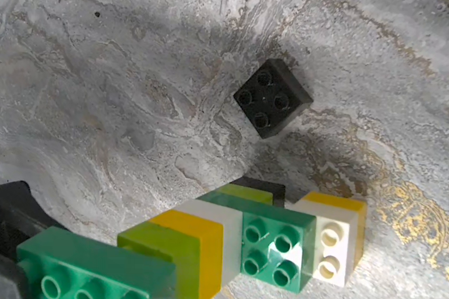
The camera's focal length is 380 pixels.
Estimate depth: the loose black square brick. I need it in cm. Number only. 21.6
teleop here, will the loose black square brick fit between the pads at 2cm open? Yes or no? No.
